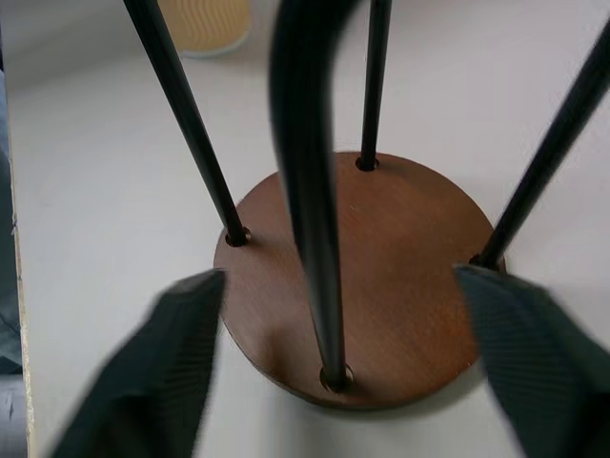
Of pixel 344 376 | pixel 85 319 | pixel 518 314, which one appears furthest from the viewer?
pixel 85 319

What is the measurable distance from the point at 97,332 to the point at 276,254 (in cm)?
7.1

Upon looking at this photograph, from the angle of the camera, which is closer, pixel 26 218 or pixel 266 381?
pixel 266 381

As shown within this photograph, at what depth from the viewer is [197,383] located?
0.07m

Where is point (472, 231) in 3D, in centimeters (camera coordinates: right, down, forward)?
(6.3, 0.1, 13.8)

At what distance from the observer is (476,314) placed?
0.09 metres

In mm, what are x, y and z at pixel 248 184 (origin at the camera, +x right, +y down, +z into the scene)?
(-23, -20, 168)

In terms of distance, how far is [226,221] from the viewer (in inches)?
5.27

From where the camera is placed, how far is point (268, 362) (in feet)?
0.39

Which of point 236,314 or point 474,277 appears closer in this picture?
point 474,277

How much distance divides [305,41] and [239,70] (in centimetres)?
20.1

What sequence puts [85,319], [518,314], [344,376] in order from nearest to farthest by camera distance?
[518,314], [344,376], [85,319]

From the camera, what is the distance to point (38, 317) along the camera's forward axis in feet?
0.46

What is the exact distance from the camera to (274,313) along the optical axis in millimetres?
123

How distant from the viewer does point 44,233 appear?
0.16 metres

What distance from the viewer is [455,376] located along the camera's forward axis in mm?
111

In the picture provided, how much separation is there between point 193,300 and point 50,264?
11.1 cm

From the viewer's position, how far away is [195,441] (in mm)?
74

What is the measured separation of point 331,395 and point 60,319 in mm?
104

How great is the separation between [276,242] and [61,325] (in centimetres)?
8.5

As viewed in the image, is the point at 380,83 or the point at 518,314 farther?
the point at 380,83

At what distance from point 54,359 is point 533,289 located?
0.486 ft

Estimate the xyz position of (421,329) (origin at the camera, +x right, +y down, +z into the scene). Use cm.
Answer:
(3.8, 3.2, 11.9)
